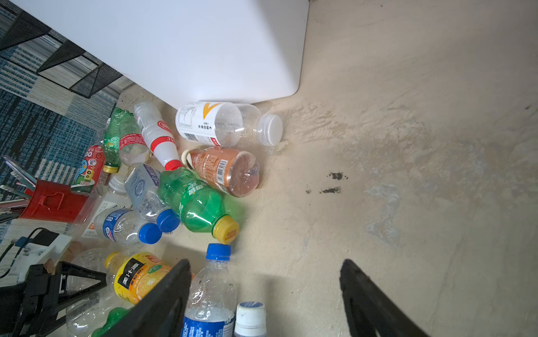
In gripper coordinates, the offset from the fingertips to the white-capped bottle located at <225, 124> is 63 millimeters left, 15 millimeters up and 216 millimeters forward.
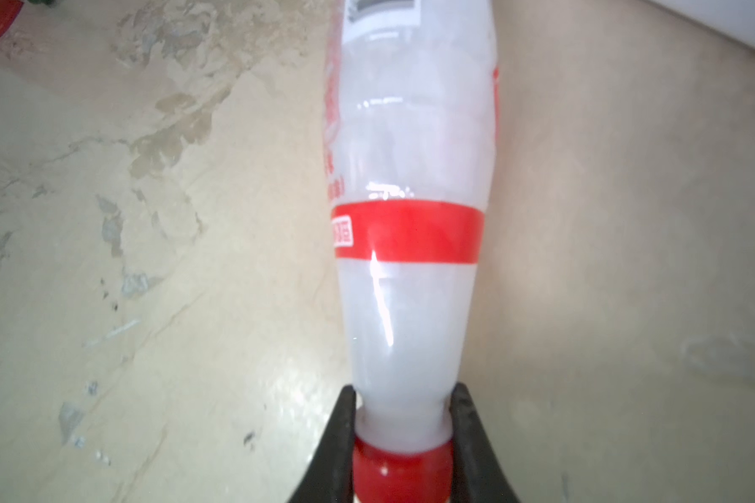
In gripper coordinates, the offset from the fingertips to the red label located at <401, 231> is 0 millimeters left, 57 millimeters up and 9 millimeters forward.
